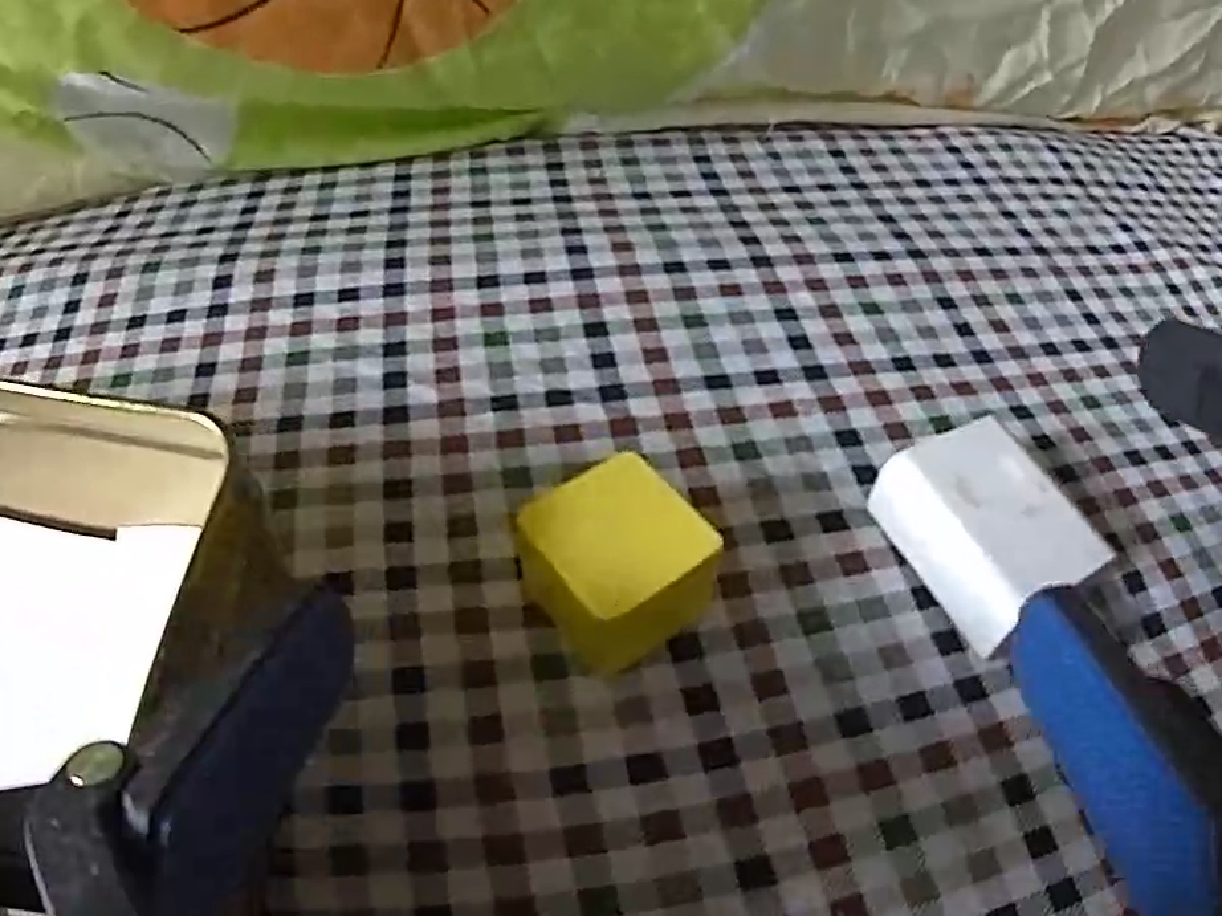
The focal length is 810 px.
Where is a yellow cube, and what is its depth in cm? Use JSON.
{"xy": [618, 554], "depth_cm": 14.3}
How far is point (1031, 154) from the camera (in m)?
0.332
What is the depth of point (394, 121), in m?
0.256
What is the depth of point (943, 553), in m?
0.159
